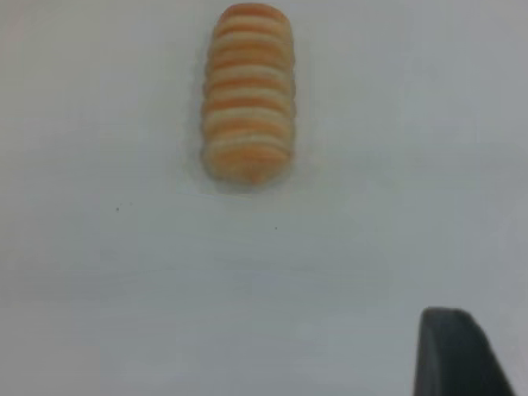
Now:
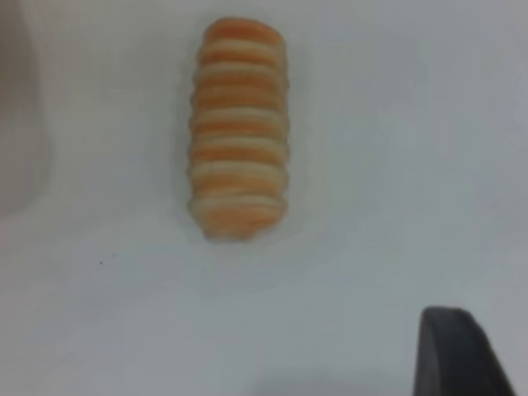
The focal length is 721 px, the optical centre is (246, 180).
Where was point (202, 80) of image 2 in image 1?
[215, 49]
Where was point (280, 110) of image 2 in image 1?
[287, 72]
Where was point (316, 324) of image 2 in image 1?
[325, 265]
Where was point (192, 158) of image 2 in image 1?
[204, 115]
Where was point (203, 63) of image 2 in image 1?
[216, 37]
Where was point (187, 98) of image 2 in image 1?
[202, 77]
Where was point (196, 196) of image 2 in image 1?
[207, 144]
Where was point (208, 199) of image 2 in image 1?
[219, 140]
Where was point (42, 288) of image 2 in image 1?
[60, 229]
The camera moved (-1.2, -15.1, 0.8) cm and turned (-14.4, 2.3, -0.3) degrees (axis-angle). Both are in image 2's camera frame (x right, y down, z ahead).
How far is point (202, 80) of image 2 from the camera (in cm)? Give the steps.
Match in image 1: (215, 49)
Lens distortion: small
Without the rotation = (215, 49) rotated by (14.4, -2.3, 0.3) degrees = (183, -153)
Parallax in y = -153 - 80 = -233 px
Pixels from centre = -153 - 180 = -333 px
Depth = (focal length * move down - pixels from centre * move ahead) / parallax = (721 * (-15.1) - (-333) * 0.8) / (-233) = (-10887.1 - (-266.4)) / (-233) = -10620.7 / (-233) = 45.6 cm
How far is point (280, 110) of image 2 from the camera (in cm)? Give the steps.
Match in image 1: (287, 72)
Lens distortion: small
Without the rotation = (287, 72) rotated by (14.4, -2.3, 0.3) degrees = (261, -124)
Parallax in y = -124 - 110 = -234 px
Pixels from centre = -124 - 180 = -304 px
Depth = (focal length * move down - pixels from centre * move ahead) / parallax = (721 * (-15.1) - (-304) * 0.8) / (-234) = (-10887.1 - (-243.2)) / (-234) = -10643.9 / (-234) = 45.5 cm
